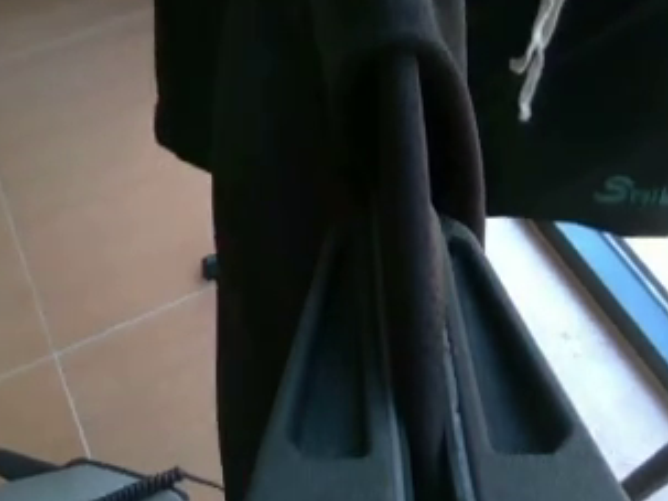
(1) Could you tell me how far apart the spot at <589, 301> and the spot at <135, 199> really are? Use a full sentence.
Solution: The direct distance between the spot at <589, 301> and the spot at <135, 199> works out to 0.97 meters.
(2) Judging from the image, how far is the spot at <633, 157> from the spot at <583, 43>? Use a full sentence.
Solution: Taking depth into account, the spot at <633, 157> and the spot at <583, 43> are 0.13 meters apart.
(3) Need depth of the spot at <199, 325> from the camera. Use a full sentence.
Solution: By my estimate, the spot at <199, 325> is 1.37 meters from the camera.
